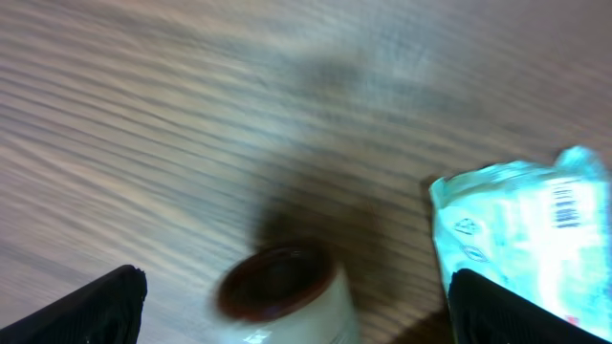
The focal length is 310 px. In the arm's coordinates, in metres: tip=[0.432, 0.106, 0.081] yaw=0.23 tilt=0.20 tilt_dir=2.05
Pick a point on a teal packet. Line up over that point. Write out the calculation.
Teal packet: at (521, 210)
Spot straight below the gripper: (311, 197)
Gap right in the picture: about 0.104 m
Gap up in the picture: about 0.002 m
Picture right, in the arm's axes = (cos(yaw), sin(yaw)) = (cos(0.23), sin(0.23)) = (0.974, 0.228)
Picture up, in the arm's axes = (-sin(yaw), cos(yaw)) = (-0.228, 0.974)
Move = gap right * picture right + gap up * picture up = 0.104 * (0.974, 0.228) + 0.002 * (-0.228, 0.974) = (0.101, 0.026) m
New position = tip + move = (0.432, 0.106) + (0.101, 0.026) = (0.533, 0.132) m
Distance to move = sqrt(0.101^2 + 0.026^2) = 0.104 m
Lined up already (within 0.02 m)? 0.104 >= 0.02, so no
